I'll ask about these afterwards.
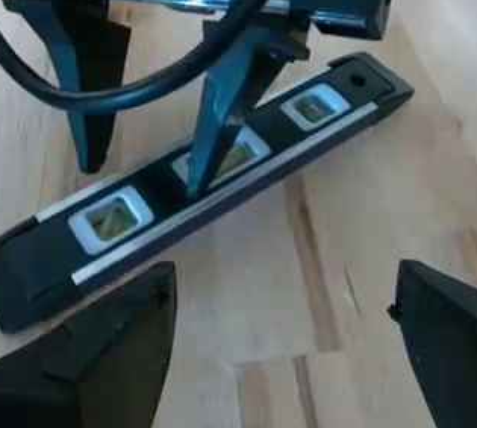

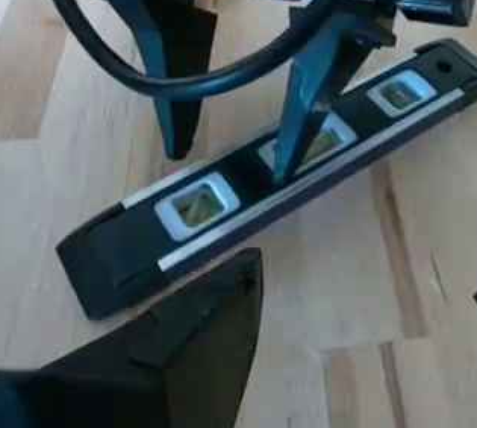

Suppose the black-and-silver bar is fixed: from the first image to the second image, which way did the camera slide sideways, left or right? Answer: left
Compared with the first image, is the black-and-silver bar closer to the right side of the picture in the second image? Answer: yes
